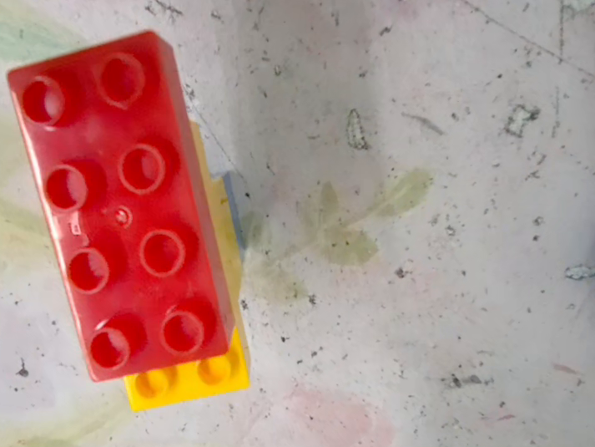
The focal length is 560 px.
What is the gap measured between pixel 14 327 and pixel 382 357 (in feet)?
0.526

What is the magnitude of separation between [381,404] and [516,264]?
0.078 meters

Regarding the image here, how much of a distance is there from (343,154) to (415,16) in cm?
5.4

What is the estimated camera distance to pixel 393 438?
248 mm

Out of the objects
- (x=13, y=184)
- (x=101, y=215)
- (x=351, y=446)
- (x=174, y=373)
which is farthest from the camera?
(x=351, y=446)

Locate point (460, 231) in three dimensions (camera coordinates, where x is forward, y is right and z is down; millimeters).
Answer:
(239, 64, 4)

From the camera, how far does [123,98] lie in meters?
0.109

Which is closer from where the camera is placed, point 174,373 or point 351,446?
point 174,373

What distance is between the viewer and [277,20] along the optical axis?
8.79 inches

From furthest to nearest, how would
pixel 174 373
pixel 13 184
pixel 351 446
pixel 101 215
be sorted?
1. pixel 351 446
2. pixel 13 184
3. pixel 174 373
4. pixel 101 215

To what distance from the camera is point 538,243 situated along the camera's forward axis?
0.241m

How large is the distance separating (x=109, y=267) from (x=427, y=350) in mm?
168

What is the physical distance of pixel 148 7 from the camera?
0.219 m

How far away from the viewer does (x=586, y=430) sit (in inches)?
9.98

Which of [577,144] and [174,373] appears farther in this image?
[577,144]

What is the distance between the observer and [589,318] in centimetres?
24.7

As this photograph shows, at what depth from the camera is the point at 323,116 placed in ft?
0.751

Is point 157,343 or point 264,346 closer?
point 157,343

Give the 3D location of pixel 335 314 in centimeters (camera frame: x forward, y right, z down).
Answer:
(23.9, 1.5, 3.6)

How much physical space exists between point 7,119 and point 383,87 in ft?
0.495

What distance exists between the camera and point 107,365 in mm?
113

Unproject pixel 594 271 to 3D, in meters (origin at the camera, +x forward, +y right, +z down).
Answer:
(0.244, 0.119, 0.020)

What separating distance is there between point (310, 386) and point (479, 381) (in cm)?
7.2
